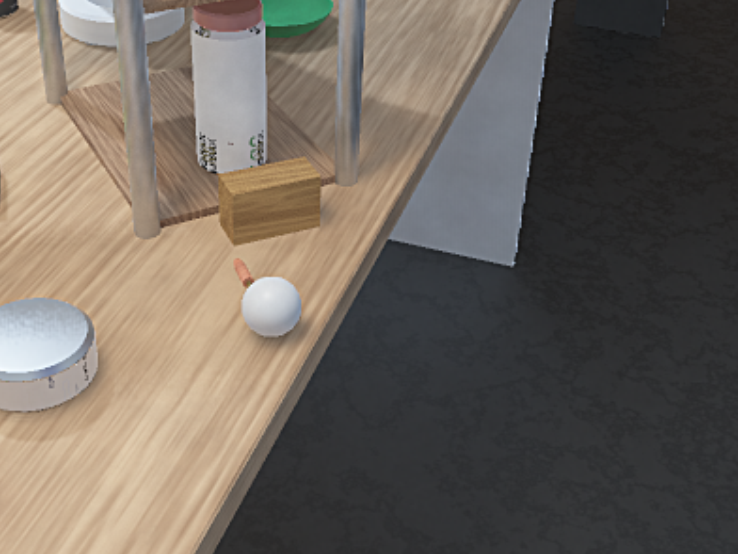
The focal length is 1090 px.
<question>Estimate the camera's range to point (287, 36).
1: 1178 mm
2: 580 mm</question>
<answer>1: 1178 mm</answer>
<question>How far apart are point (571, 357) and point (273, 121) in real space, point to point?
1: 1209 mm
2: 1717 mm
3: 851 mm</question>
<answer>3: 851 mm</answer>
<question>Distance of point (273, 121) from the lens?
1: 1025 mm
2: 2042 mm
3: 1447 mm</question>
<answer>1: 1025 mm</answer>
